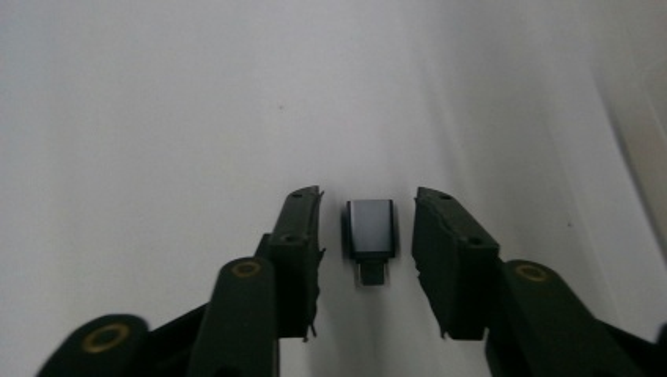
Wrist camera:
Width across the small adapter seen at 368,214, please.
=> 16 millimetres
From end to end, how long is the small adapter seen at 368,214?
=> 28 millimetres
